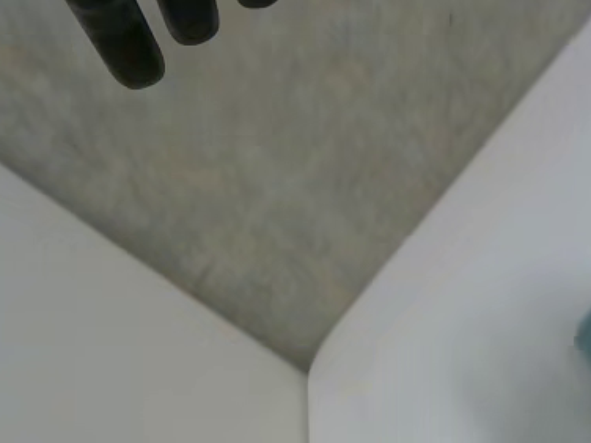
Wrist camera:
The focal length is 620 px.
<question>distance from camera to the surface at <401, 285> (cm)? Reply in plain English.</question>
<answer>The depth of the surface at <401, 285> is 53.4cm.</answer>
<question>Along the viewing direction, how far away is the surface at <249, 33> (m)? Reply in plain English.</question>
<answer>The surface at <249, 33> has a depth from the camera of 0.569m.</answer>
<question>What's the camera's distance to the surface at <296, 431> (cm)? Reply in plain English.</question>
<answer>The camera sees the surface at <296, 431> at a depth of 50.9cm.</answer>
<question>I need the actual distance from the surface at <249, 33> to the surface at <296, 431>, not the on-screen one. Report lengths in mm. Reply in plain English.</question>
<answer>Between the surface at <249, 33> and the surface at <296, 431>, the distance is 350mm.</answer>
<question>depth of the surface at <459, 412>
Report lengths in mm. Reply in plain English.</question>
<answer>The distance between the lens and the surface at <459, 412> is 328mm.</answer>
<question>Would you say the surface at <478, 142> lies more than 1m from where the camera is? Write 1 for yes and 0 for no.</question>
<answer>0</answer>
